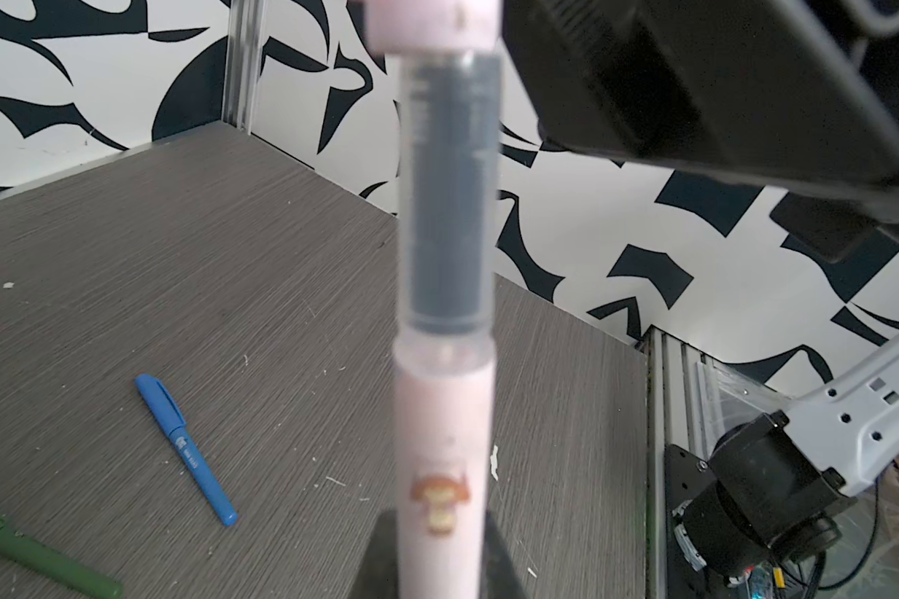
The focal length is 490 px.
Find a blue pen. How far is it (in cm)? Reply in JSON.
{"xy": [163, 407], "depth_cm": 38.1}
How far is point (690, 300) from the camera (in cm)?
68.3
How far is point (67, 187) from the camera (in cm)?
54.5
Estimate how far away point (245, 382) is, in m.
0.436
